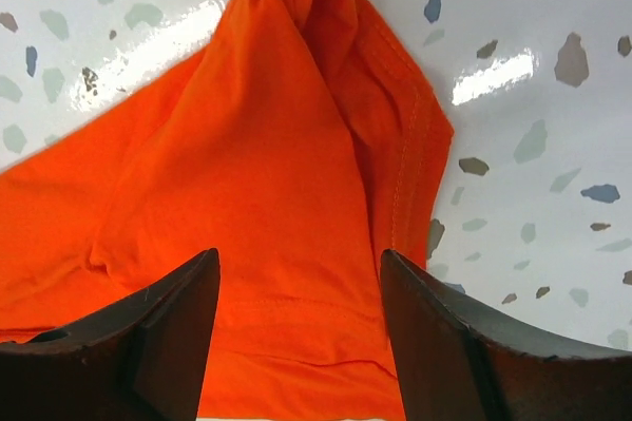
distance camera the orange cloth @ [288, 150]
193 millimeters.
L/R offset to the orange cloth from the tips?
Left 5 millimeters.
